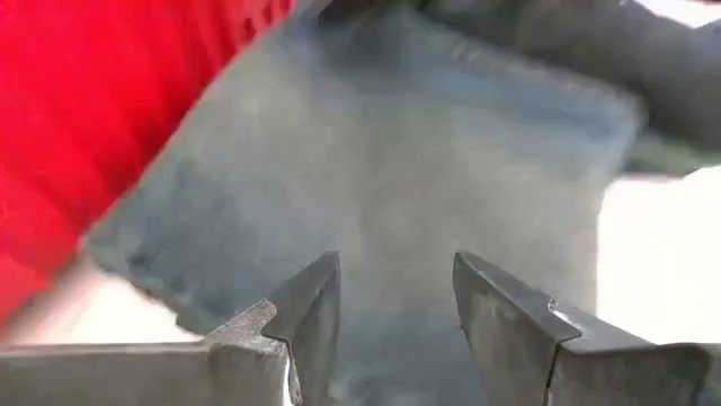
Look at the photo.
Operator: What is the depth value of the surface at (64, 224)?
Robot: Approximately 0.224 m.
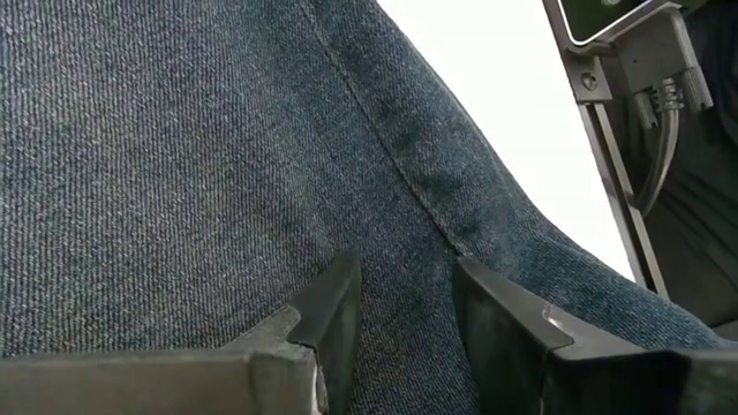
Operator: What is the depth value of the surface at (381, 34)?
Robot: Approximately 0.119 m.
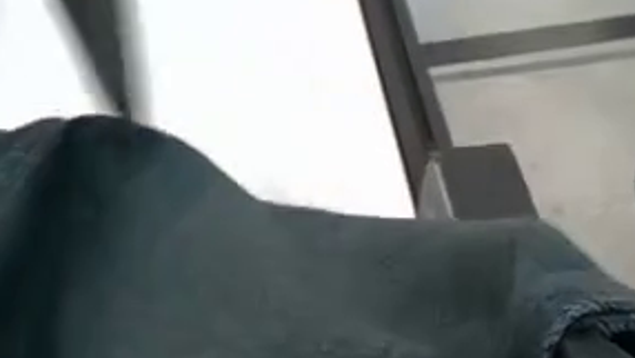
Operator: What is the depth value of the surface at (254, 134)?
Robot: Approximately 0.309 m.
